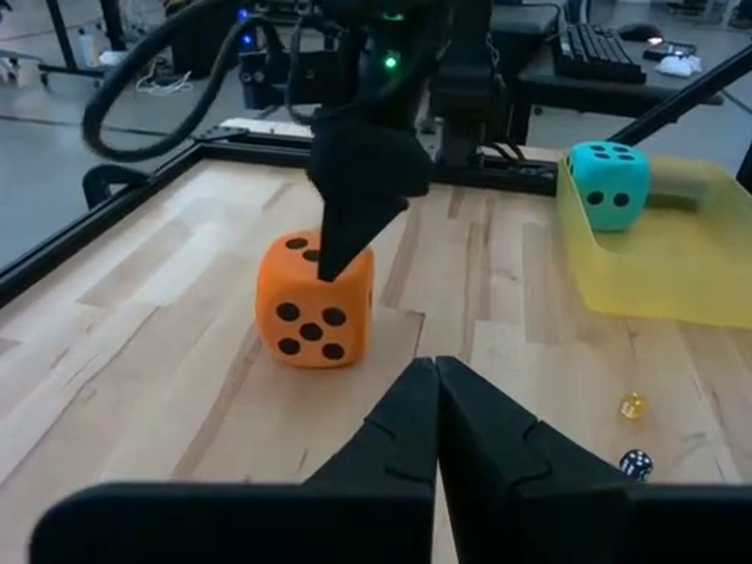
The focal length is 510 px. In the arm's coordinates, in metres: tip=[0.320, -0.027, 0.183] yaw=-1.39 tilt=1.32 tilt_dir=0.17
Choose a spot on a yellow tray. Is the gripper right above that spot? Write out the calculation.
Yellow tray: pixel (699, 268)
Where the gripper would land: below the image
Gap right in the image ≈ 0.249 m
Gap up in the image ≈ 0.272 m
Image right, in the arm's axes = (cos(yaw), sin(yaw)) = (cos(-1.39), sin(-1.39)) = (0.180, -0.984)
Image up, in the arm's axes = (-sin(yaw), cos(yaw)) = (0.984, 0.180)
Move = gap right · image right + gap up · image up = 0.249 · (0.180, -0.984) + 0.272 · (0.984, 0.180) = (0.312, -0.196) m
Goal = tip + move = (0.320, -0.027) + (0.312, -0.196) = (0.632, -0.223) m
Distance to move = √(0.312² + (-0.196)²) = 0.368 m
Lined up (within 0.02 m)? 0.368 ≥ 0.02, so no
